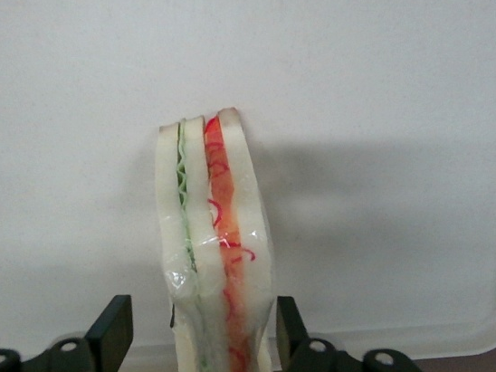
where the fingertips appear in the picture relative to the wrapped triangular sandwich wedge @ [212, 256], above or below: Below
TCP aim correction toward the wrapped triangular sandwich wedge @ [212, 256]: Right 4 mm; up 30 mm
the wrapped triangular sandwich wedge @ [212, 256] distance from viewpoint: 147 mm
